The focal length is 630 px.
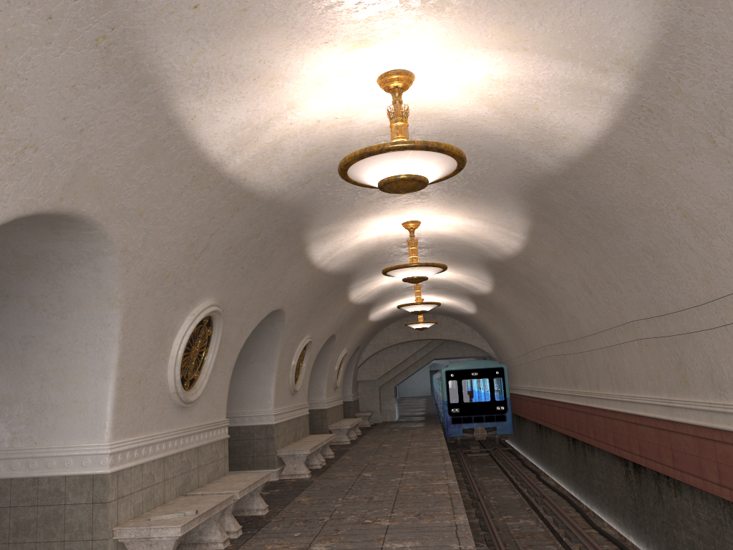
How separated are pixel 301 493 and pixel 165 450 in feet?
11.8

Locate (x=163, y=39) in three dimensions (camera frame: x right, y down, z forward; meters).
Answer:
(-1.18, -1.37, 3.69)

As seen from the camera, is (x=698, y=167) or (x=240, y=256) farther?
(x=240, y=256)

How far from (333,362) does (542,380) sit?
18.9 feet

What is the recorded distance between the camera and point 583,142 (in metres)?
5.56

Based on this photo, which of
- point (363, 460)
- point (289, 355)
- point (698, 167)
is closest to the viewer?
point (698, 167)

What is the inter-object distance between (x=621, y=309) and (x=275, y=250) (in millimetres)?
4493

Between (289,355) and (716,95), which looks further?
(289,355)

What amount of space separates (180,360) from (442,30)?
4.29 meters

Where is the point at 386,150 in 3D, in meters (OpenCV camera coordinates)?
(0.15, -0.89, 4.54)

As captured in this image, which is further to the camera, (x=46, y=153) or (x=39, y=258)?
(x=39, y=258)

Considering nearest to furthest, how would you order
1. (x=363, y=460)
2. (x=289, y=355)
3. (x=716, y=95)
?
(x=716, y=95), (x=289, y=355), (x=363, y=460)

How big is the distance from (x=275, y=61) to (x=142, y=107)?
98cm

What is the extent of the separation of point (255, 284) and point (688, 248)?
5.15 meters

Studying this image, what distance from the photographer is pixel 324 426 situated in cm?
1720

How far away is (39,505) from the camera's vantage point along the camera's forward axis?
5.49 meters

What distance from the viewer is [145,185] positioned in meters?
4.77

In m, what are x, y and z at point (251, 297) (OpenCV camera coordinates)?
(-1.55, 0.30, 8.56)

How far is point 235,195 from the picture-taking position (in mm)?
6044

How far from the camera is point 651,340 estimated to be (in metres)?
7.57

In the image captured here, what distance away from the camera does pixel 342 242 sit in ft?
32.2

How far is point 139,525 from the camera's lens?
5.53 meters

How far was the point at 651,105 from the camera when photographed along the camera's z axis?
4.48 m
